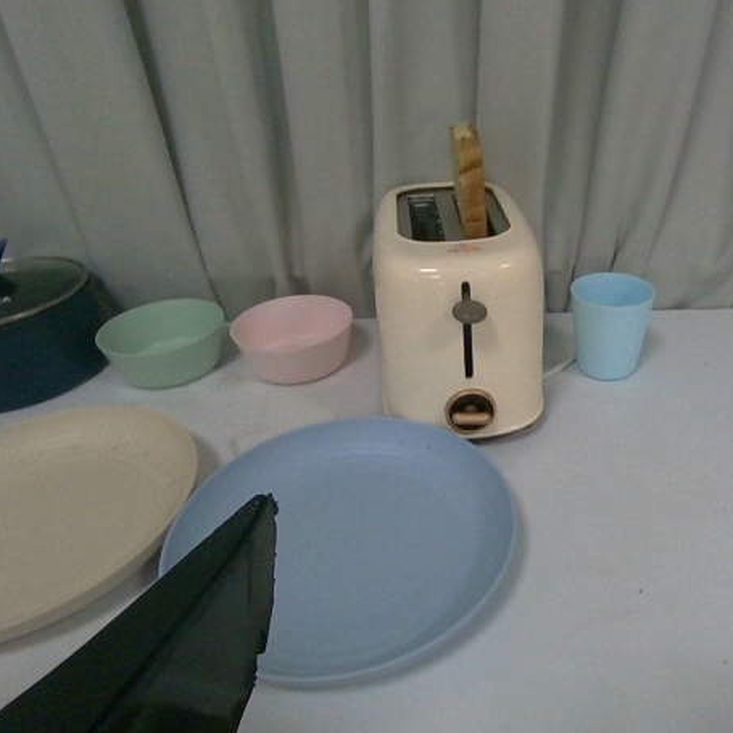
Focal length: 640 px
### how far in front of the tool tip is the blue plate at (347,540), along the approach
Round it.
0.24 m in the pointing direction.

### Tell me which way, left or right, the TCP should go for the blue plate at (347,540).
left

